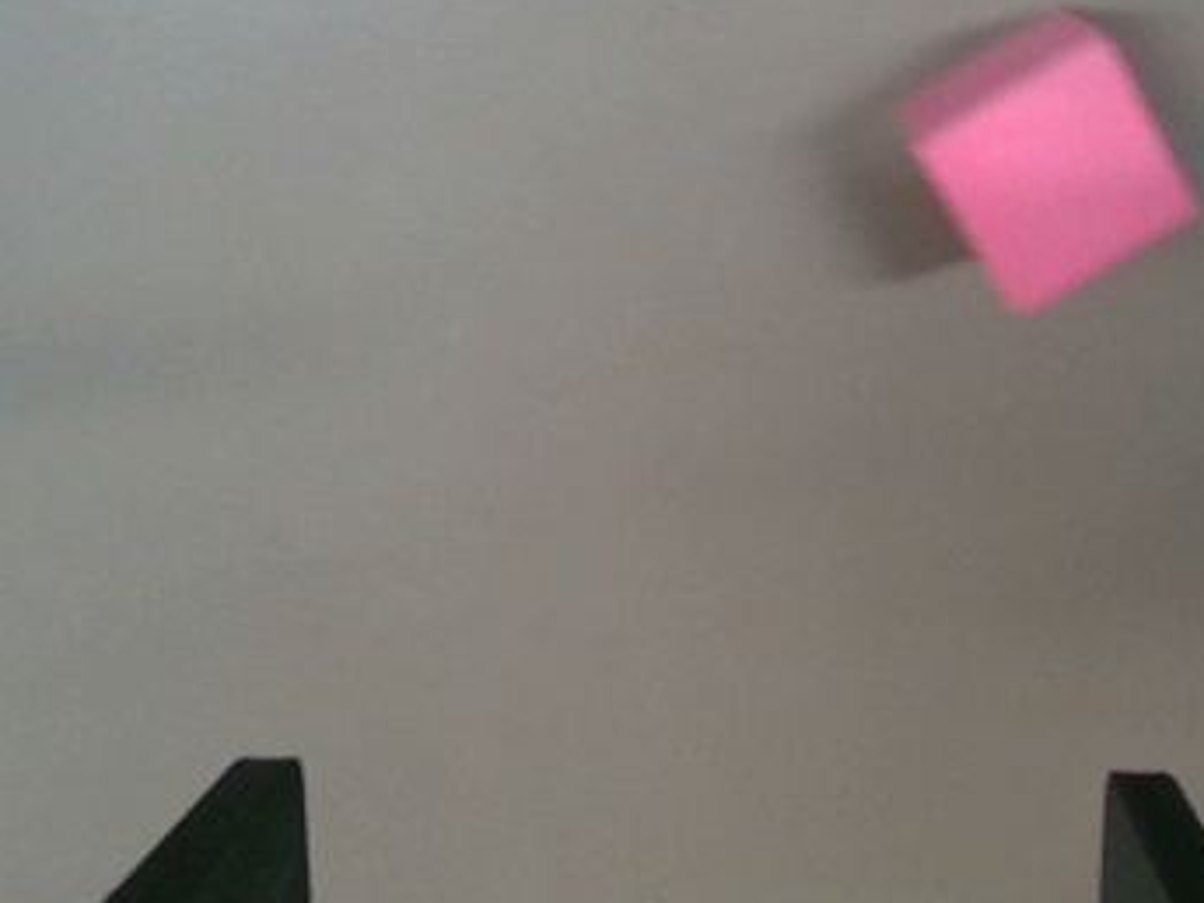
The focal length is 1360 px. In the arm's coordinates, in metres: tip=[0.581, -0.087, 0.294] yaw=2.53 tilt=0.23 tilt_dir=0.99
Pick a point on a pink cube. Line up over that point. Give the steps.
Pink cube: pixel (1048, 162)
Going straight down, the gripper lands at: (750, 242)
Error right in the picture ≈ 0.086 m
Error up in the picture ≈ 0.036 m
Picture right, in the arm's axes = (cos(yaw), sin(yaw)) = (cos(2.53), sin(2.53)) = (-0.819, 0.574)
Picture up, in the arm's axes = (-sin(yaw), cos(yaw)) = (-0.574, -0.819)
Move = error right × picture right + error up × picture up = 0.086 × (-0.819, 0.574) + 0.036 × (-0.574, -0.819) = (-0.091, 0.020) m
Goal = tip + move = (0.581, -0.087) + (-0.091, 0.020) = (0.490, -0.067) m
Length of the move = √((-0.091)² + 0.020²) = 0.093 m
Lined up before moving (within 0.02 m)? 0.093 ≥ 0.02, so no
